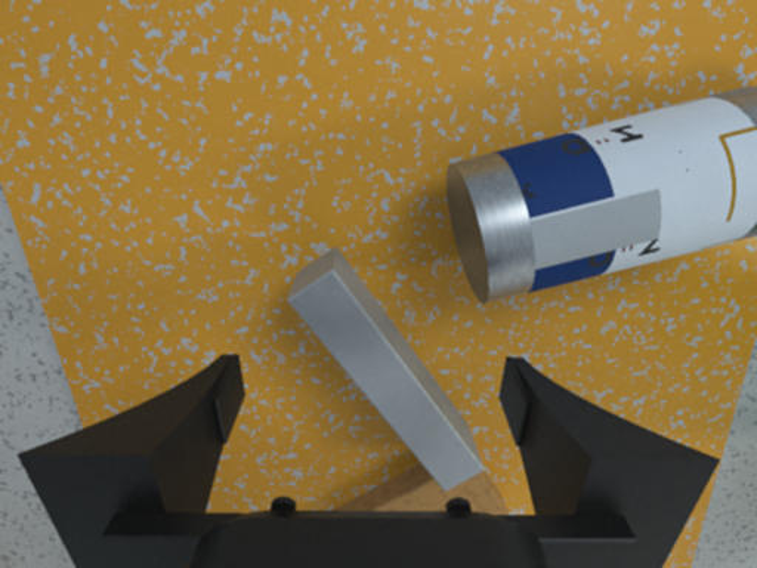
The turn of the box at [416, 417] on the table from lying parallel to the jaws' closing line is 55°.
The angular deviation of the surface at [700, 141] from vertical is 50°.
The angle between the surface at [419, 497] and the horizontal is 1°.
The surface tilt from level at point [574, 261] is 24°.
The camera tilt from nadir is 20°.
